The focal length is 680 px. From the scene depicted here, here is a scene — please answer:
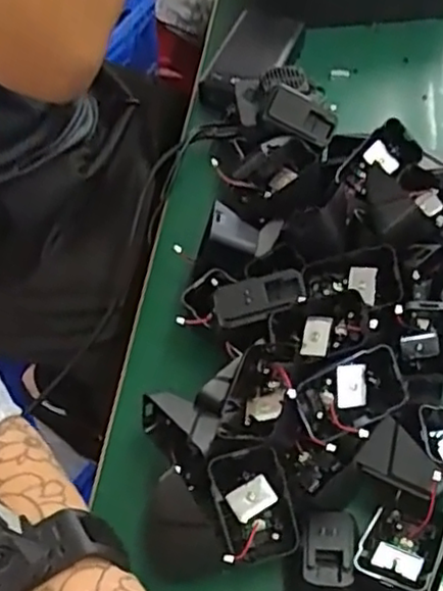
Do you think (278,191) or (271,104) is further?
(271,104)

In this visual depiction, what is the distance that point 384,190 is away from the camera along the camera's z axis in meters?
0.54

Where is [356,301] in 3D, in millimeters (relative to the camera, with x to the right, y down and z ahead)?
(93, 6, 458)

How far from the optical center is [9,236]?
2.139ft

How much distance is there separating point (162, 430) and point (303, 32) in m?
0.53

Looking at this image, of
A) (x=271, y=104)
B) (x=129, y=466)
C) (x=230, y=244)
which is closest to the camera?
(x=129, y=466)

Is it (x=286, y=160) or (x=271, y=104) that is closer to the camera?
(x=286, y=160)

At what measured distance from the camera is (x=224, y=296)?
0.50 meters

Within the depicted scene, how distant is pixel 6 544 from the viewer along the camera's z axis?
0.880 ft

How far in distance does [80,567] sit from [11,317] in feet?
1.38

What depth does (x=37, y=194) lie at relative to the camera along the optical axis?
65.6 centimetres

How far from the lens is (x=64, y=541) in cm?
31.0

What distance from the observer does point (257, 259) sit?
53.0 cm

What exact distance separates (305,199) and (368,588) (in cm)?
30.8

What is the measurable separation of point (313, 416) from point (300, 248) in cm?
14.6

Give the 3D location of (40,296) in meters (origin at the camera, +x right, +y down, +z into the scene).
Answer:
(-0.169, 0.007, 0.674)

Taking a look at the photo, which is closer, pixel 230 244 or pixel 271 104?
pixel 230 244

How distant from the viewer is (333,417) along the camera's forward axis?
1.387ft

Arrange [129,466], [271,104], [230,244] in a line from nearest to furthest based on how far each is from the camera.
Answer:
[129,466]
[230,244]
[271,104]

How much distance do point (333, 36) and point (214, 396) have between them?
528mm

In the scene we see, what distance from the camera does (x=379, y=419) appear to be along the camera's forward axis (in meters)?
0.42

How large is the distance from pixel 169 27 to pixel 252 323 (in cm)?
105.7

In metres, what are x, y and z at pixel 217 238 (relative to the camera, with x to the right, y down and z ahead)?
(0.000, -0.039, 0.532)
